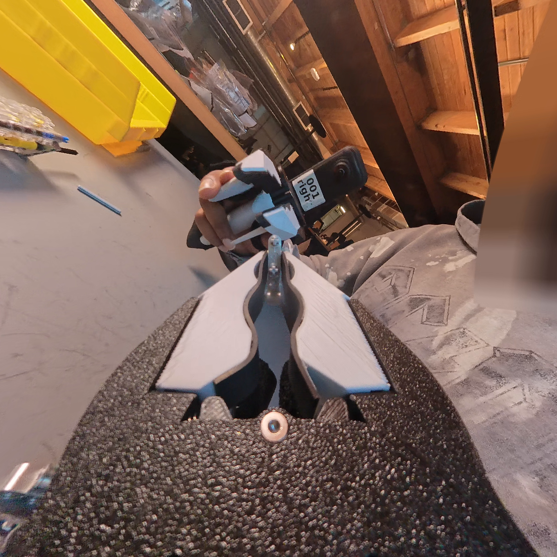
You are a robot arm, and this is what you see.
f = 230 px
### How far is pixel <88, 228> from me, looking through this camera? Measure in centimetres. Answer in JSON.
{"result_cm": 20.4}

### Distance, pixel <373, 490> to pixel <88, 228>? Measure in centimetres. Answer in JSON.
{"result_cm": 25.8}

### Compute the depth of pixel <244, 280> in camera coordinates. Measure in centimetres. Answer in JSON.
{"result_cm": 10.7}

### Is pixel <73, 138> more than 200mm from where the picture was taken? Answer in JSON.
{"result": true}

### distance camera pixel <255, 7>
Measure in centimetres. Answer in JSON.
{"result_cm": 480.9}

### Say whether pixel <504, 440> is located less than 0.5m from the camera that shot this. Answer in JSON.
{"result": true}

